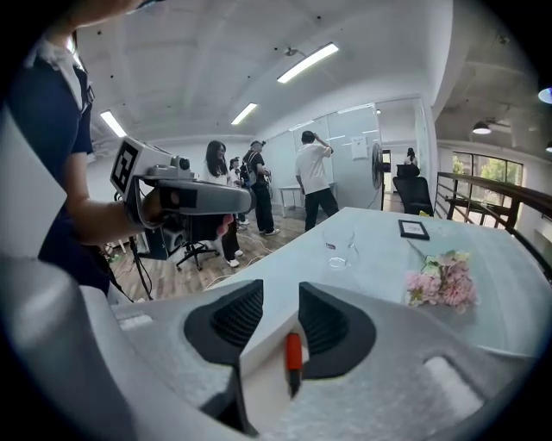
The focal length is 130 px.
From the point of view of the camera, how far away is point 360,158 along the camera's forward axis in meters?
2.411

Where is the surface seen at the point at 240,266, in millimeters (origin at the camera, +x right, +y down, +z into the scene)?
(-550, 685, 1710)

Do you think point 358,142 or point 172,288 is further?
point 358,142

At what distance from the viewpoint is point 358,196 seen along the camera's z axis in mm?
2685

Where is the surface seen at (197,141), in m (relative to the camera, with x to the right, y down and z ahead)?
(-2.829, -2.639, 3.694)

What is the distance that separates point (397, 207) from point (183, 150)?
6819mm

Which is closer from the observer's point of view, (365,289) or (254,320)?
(254,320)

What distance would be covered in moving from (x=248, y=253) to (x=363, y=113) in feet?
11.881

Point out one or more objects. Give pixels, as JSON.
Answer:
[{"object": "red-handled screwdriver", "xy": [295, 351]}]

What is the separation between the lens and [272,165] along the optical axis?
444.8 centimetres

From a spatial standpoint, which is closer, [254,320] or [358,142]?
[254,320]

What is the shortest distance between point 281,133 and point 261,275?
4.468 meters

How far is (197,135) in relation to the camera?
3557mm

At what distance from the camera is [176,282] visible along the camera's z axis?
1.383m

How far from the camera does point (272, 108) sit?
11.227ft

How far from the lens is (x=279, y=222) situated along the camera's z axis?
3176mm

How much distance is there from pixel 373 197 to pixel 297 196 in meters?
2.114

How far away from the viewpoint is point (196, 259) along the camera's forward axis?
1.738 meters
